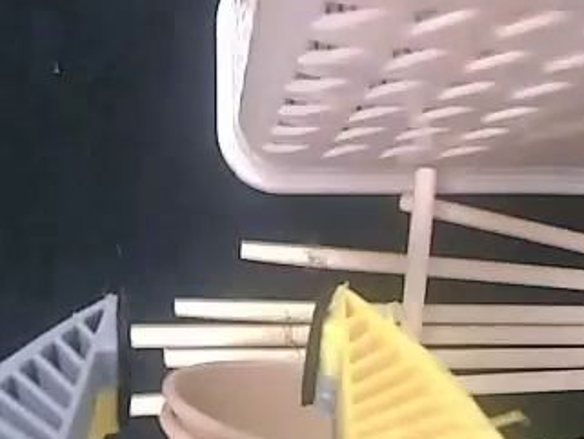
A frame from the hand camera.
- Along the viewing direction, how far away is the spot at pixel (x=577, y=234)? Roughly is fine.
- The photo places the spot at pixel (x=577, y=234) at a depth of 0.26 m.
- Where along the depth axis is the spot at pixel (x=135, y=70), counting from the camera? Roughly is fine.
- From the lens, the spot at pixel (x=135, y=70) is about 0.25 m away.
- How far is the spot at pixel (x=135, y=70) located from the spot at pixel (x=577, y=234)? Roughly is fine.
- The Euclidean distance from the spot at pixel (x=135, y=70) to the spot at pixel (x=577, y=234) measures 0.14 m.
